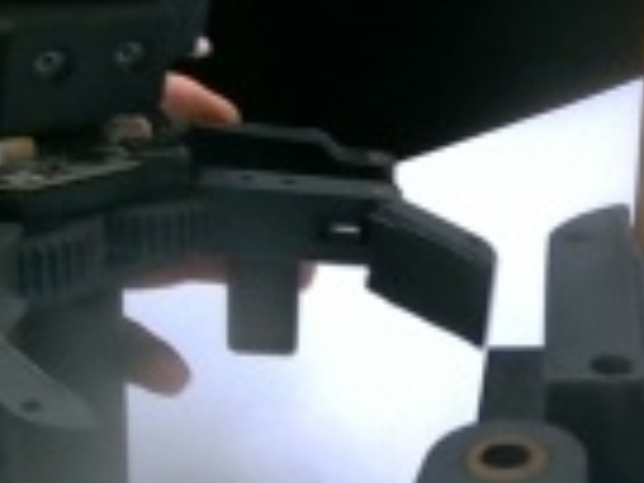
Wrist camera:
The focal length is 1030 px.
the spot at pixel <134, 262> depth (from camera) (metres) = 0.257
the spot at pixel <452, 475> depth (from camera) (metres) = 0.065
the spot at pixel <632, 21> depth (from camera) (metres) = 1.617
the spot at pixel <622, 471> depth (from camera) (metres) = 0.074
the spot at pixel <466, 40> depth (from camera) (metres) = 1.539
